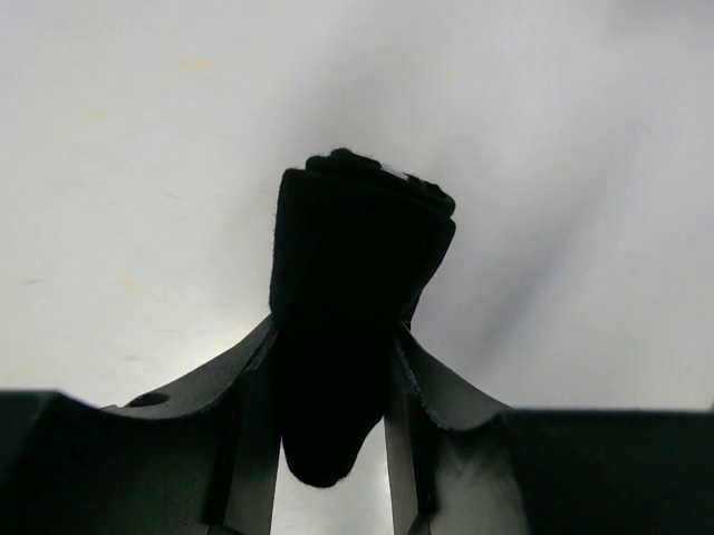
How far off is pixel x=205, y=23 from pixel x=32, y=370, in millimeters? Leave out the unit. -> 225
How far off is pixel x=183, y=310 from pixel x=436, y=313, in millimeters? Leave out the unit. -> 142
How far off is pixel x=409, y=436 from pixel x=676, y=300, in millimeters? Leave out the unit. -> 246
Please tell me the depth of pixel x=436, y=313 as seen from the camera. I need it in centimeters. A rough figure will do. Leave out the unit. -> 24
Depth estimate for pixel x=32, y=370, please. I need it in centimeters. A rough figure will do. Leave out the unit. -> 24
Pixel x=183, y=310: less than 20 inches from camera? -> yes
